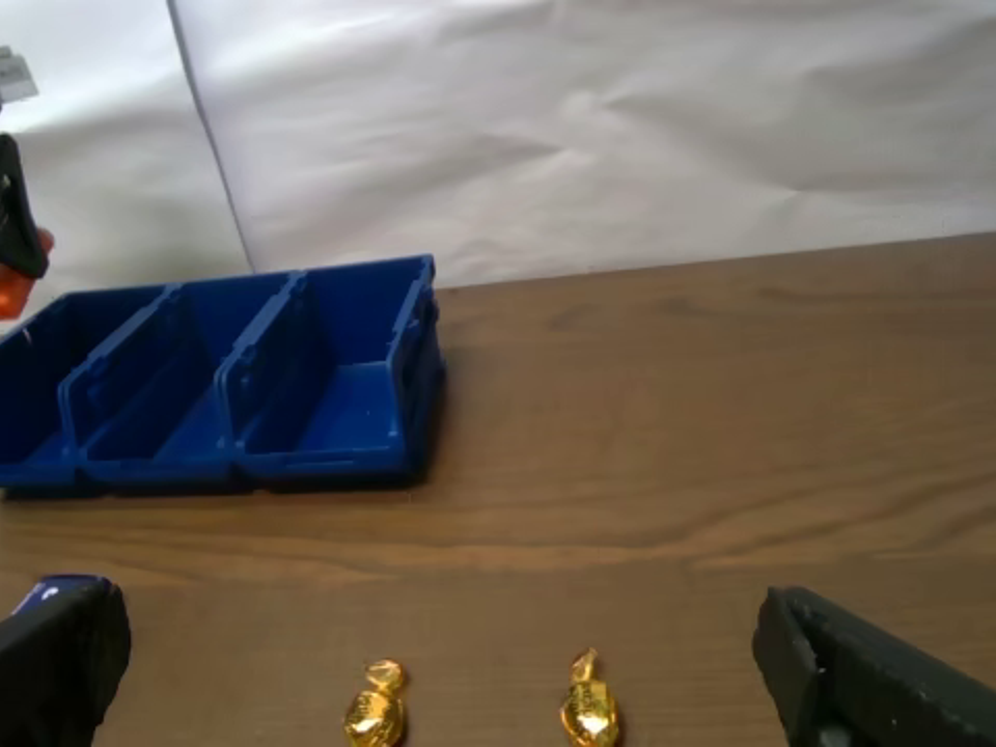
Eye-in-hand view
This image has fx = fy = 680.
Can you tell me whether the gold-wrapped candy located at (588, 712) is more than 100 millimeters from the gripper's fingertips in a straight line?
Answer:
Yes
Please indicate whether the robot's gripper is to the left or right of the blue tray located at (260, 376) in the image.
Answer:
Right
Answer farther or closer: relative to the camera, which way must the blue tray located at (260, 376) move to reach the gold-wrapped candy?
Answer:
Closer
In the image, is the gold-wrapped candy up or down from the blue tray located at (260, 376)?
Answer:
Down
